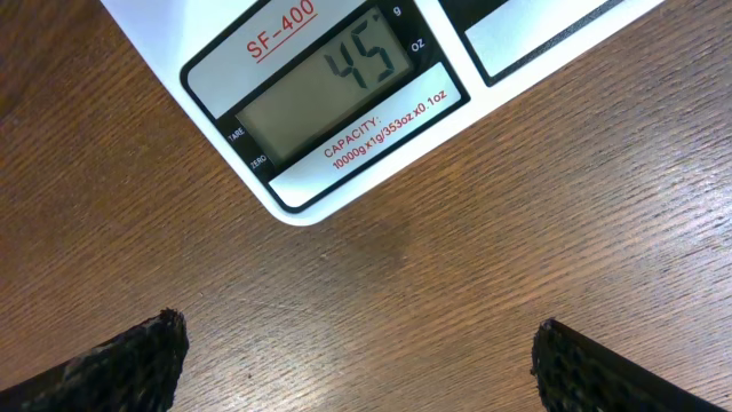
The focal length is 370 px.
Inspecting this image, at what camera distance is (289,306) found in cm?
15.1

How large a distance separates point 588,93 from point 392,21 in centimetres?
6.7

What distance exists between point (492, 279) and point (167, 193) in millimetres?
129

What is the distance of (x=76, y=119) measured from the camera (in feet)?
0.460

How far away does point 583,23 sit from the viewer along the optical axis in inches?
3.88

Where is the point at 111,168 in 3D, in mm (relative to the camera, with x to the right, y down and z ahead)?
(-100, -15, 144)

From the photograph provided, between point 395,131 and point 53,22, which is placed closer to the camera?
point 395,131

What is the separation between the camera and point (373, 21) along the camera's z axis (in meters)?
0.101

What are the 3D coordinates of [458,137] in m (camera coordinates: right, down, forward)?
(0.031, -0.023, 0.125)

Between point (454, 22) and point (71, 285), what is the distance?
0.186 meters

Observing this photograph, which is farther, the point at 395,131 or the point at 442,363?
the point at 442,363

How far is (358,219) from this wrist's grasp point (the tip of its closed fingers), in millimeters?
52

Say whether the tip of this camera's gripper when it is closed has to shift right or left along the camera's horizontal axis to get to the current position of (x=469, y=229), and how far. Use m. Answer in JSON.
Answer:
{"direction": "right", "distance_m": 0.038}

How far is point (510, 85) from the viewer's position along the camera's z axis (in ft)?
0.347

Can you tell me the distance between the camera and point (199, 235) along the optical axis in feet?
0.484

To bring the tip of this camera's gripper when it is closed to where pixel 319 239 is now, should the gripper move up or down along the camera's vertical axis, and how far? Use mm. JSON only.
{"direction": "up", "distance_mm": 21}

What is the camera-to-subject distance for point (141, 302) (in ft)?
0.524

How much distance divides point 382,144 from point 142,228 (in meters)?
0.106

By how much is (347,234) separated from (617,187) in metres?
0.094

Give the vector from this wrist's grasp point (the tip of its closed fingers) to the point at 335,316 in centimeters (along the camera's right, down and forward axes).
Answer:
(-1.2, 1.0, 5.5)

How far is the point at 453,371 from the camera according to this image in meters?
0.151

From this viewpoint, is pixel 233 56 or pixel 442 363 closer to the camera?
pixel 233 56

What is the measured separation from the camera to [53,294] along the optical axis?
164 millimetres

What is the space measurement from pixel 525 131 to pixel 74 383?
13.0 centimetres

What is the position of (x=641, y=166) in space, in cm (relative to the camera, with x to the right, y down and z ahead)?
(9.0, -1.3, 12.1)
